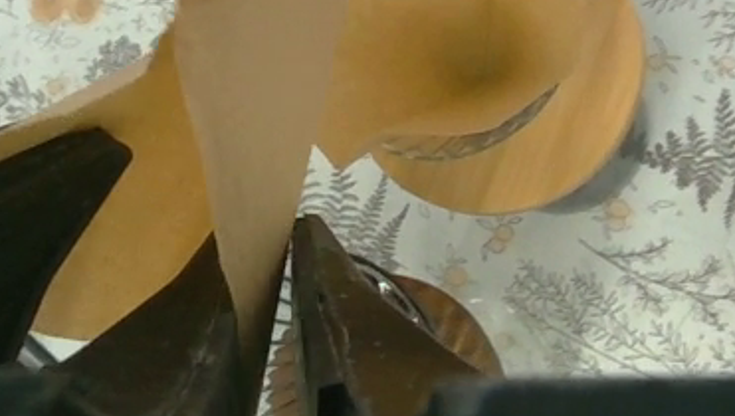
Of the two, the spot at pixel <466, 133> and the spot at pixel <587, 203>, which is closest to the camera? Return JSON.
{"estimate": "spot at pixel <466, 133>"}
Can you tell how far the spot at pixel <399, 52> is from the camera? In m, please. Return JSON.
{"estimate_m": 0.327}
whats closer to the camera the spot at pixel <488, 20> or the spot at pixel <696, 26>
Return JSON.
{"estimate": "spot at pixel <488, 20>"}
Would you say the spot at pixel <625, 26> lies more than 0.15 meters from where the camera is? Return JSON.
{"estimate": true}
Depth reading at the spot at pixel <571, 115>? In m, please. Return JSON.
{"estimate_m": 0.330}
